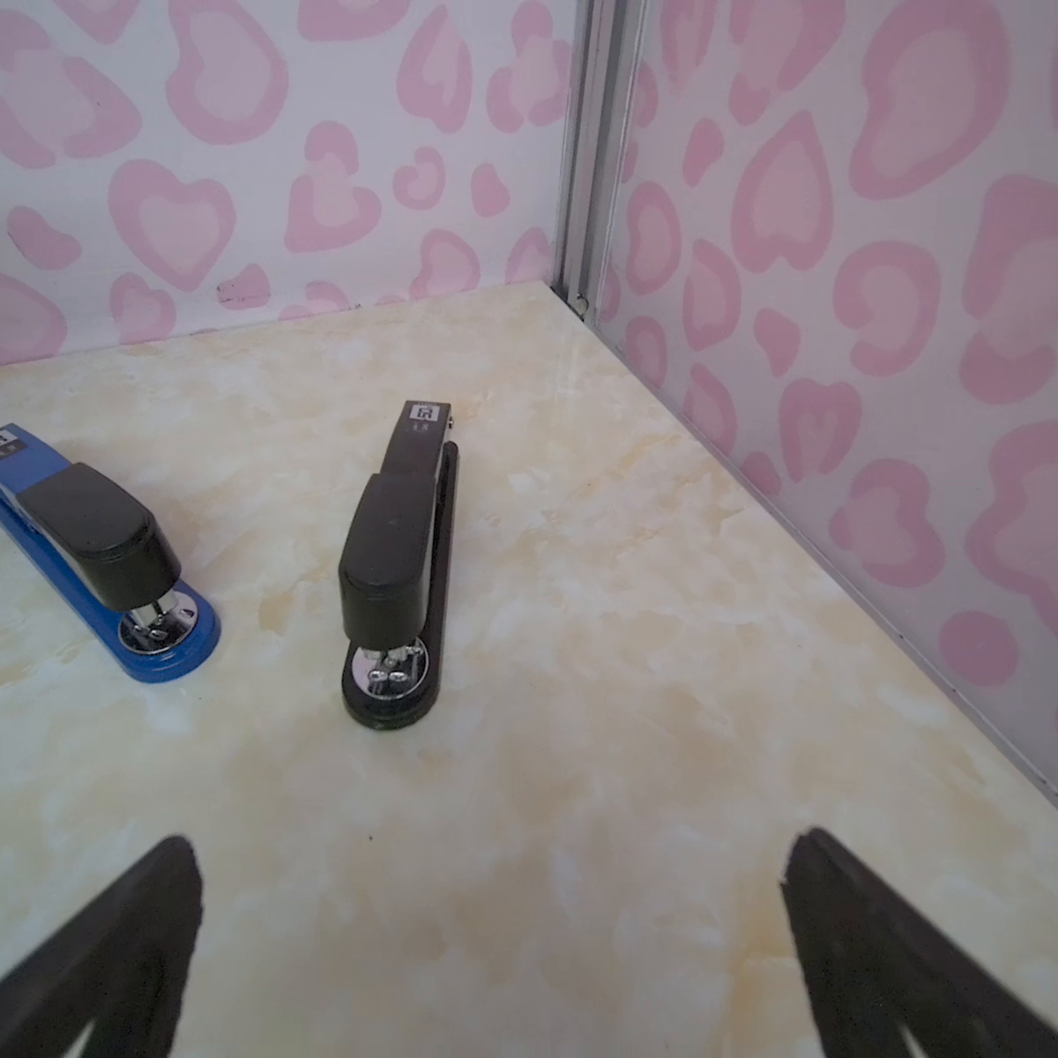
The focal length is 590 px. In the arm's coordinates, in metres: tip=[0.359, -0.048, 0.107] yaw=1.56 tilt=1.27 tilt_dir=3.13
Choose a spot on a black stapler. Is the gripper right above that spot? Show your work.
Black stapler: at (397, 553)
Where the gripper would land: (482, 1004)
Gap right in the image ≈ -0.027 m
Gap up in the image ≈ 0.101 m
Image right, in the arm's axes = (cos(yaw), sin(yaw)) = (cos(1.56), sin(1.56)) = (0.011, 1.000)
Image up, in the arm's axes = (-sin(yaw), cos(yaw)) = (-1.000, 0.011)
Move = gap right · image right + gap up · image up = -0.027 · (0.011, 1.000) + 0.101 · (-1.000, 0.011) = (-0.101, -0.026) m
Goal = tip + move = (0.359, -0.048) + (-0.101, -0.026) = (0.258, -0.074) m
Distance to move = √((-0.101)² + (-0.026)²) = 0.104 m
Lined up (within 0.02 m)? 0.104 ≥ 0.02, so no
